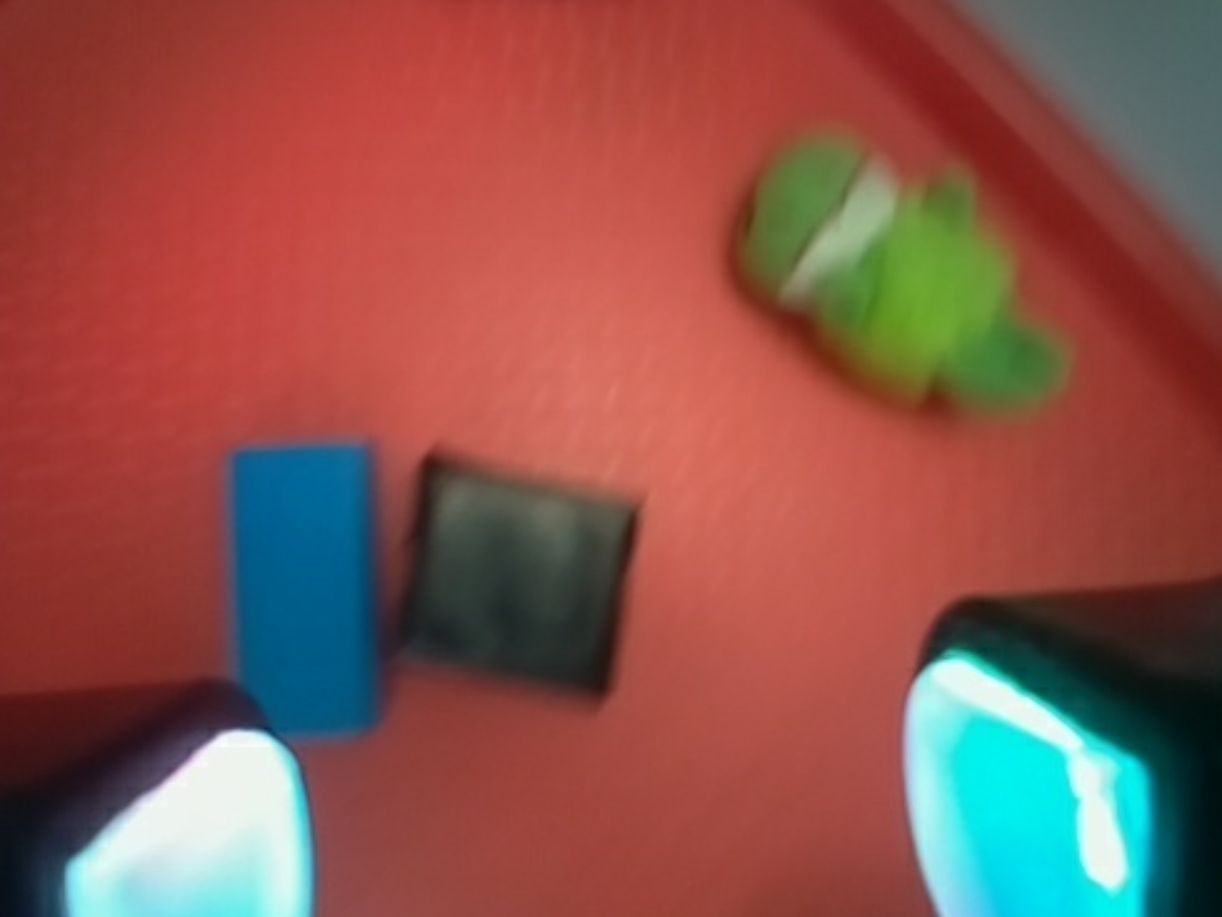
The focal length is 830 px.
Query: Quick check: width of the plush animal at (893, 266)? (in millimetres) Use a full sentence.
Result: Measured across, the plush animal at (893, 266) comes to 46 mm.
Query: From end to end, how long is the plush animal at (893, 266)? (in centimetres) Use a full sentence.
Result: The longest measurement of the plush animal at (893, 266) is around 7.9 cm.
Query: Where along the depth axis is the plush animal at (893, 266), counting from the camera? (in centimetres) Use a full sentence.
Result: The z-distance from the camera to the plush animal at (893, 266) is 16.9 cm.
